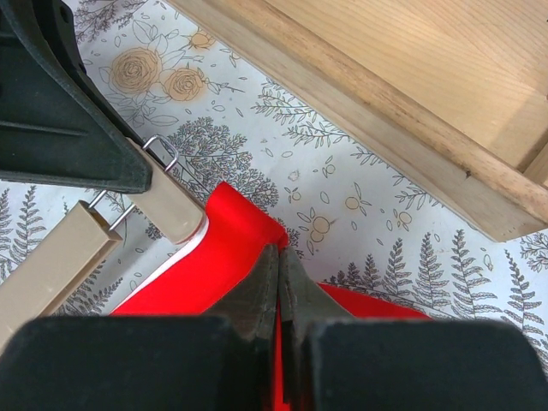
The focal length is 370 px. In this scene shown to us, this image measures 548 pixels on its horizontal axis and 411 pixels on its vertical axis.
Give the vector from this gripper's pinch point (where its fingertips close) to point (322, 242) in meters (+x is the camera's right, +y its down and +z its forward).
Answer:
(0.028, 0.004, 0.082)

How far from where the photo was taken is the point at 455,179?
0.194 m

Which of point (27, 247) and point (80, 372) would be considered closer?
point (80, 372)

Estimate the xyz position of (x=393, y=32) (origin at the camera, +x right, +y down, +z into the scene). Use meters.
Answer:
(0.083, -0.121, 0.257)

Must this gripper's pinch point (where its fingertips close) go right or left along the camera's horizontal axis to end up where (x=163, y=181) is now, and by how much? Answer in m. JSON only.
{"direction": "left", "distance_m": 0.054}

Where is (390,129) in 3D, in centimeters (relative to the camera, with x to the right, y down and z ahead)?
(6.3, -4.1, 20.0)

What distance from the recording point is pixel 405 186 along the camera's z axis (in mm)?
235

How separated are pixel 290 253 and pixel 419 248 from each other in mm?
125

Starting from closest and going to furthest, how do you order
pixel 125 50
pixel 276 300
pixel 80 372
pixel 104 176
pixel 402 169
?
pixel 80 372
pixel 276 300
pixel 104 176
pixel 402 169
pixel 125 50

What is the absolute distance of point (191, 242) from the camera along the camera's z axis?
0.174m

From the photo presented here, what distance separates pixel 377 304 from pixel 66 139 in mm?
164

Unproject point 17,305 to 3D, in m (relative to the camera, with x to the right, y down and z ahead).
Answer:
(-0.123, 0.048, 0.178)

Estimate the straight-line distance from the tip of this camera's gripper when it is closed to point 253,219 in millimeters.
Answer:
18

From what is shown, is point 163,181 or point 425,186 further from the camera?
point 425,186

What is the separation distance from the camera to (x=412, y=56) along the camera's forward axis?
0.823ft

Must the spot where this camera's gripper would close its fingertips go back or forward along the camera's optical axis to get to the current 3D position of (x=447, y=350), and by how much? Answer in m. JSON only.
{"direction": "back", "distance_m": 0.118}

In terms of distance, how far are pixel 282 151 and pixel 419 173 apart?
0.088 meters

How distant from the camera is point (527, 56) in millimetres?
242

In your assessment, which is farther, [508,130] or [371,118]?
[508,130]

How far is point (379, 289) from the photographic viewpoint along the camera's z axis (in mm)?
221

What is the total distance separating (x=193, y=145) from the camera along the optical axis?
10.11 inches

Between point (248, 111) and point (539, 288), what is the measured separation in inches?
8.35

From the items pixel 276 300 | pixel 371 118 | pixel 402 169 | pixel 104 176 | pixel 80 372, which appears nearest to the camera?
pixel 80 372

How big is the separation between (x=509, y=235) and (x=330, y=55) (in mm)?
140

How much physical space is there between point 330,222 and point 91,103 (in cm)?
14.6

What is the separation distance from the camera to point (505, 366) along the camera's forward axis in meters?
0.031

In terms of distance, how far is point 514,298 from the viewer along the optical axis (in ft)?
0.694
